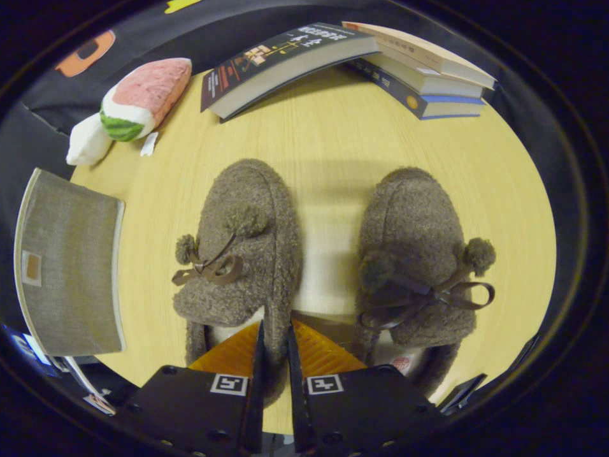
Q: Between the point at [415, 113] and the point at [386, 218], what's closest to the camera?
A: point at [386, 218]
Q: What distance is the wooden table at [327, 146] from the camera at? I need it in inches. Number only.
A: 8.1
Q: How far is the wooden table at [327, 146] to the point at [386, 218]? I need it in inches. Number only.
A: 5.2
Q: distance the point at [274, 160] and the point at [367, 166]
I need it in inches. Number only.
A: 3.9
Q: depth from camera for the point at [274, 160]
I need it in inches. Number only.
A: 8.2
Q: Depth reading at the point at [334, 152]? I need it in inches. Number only.
A: 8.0
Q: Range to the point at [215, 95]? I need it in inches. Number only.
A: 7.8
Q: Let me know the depth of the point at [151, 106]. I need it in inches. Number only.
A: 7.7
